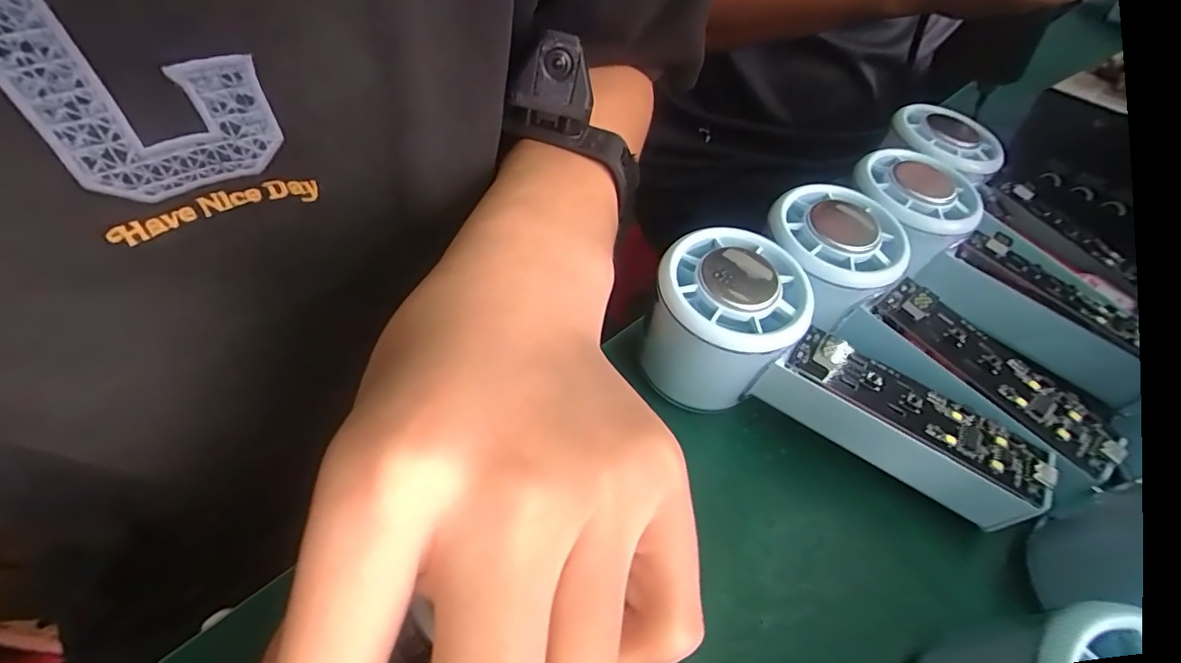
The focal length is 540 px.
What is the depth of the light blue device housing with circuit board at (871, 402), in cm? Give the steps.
Edges: (652, 307), (1056, 471)
Physical size ~ 17.1 cm
Size in pixels = sqrt((1056 - 652)**2 + (471 - 307)**2) = 436 px
Distance = focal length * physical size / size in pixels = 540 * 17.1 / 436 = 21.2 cm
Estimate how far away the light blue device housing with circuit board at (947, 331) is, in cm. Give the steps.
Edges: (768, 222), (1128, 442)
Physical size ~ 17.7 cm
Size in pixels = sqrt((1128 - 768)**2 + (442 - 222)**2) = 422 px
Distance = focal length * physical size / size in pixels = 540 * 17.7 / 422 = 22.6 cm
